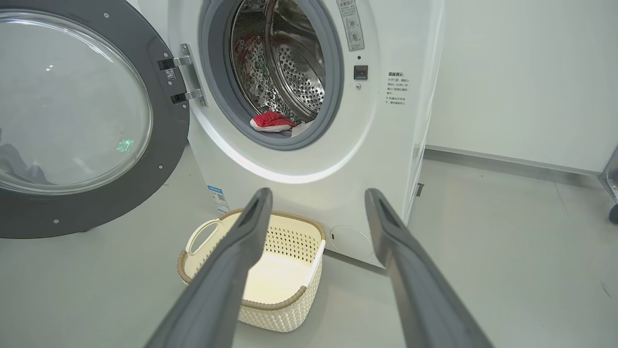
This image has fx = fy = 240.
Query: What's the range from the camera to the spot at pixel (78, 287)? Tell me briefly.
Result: From the viewpoint of this photo, the spot at pixel (78, 287) is 61.3 cm away.
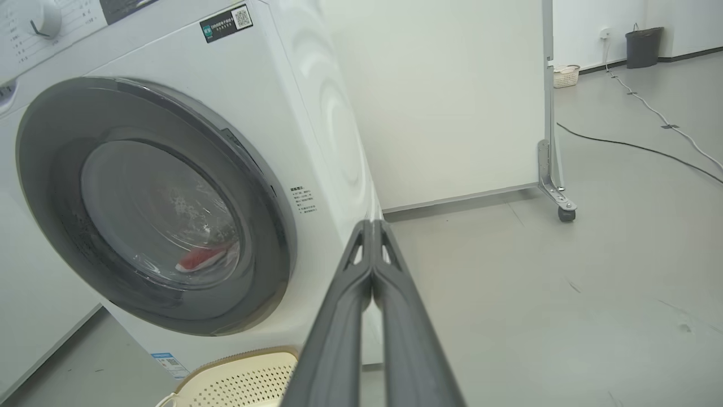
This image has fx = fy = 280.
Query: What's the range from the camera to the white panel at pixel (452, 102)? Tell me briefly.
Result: From the viewpoint of this photo, the white panel at pixel (452, 102) is 84.1 cm away.
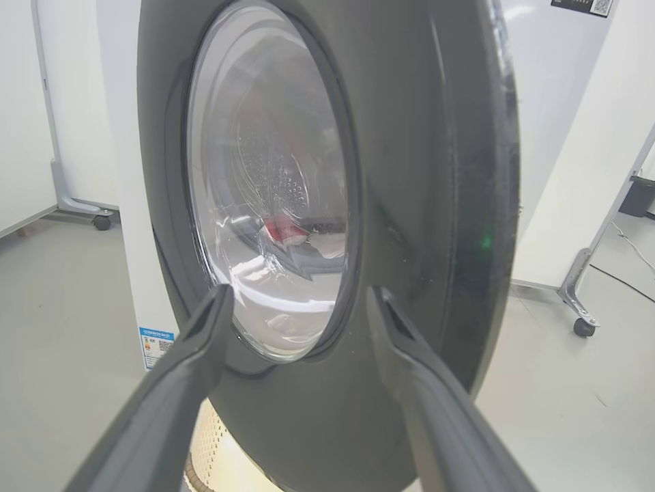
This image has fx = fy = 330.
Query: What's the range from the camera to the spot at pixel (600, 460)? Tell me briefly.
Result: From the viewpoint of this photo, the spot at pixel (600, 460) is 62.6 cm away.
